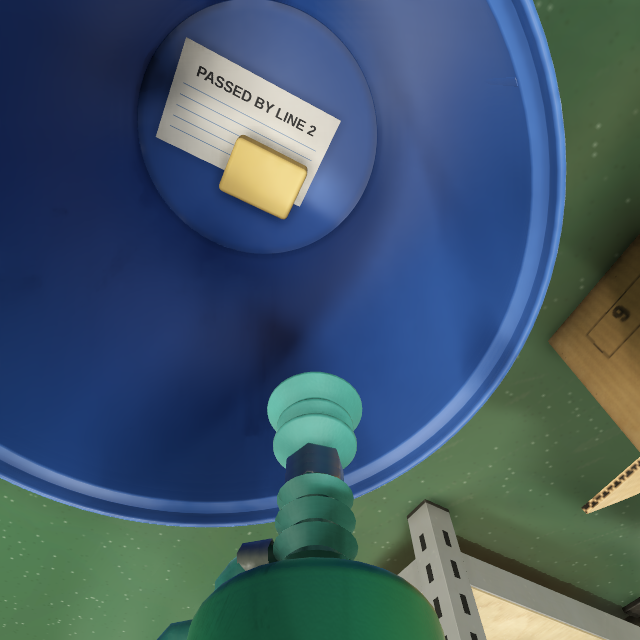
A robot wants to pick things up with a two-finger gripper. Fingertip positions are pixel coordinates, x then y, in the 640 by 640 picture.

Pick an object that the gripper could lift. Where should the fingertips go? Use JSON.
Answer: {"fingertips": [[220, 202], [311, 146]]}

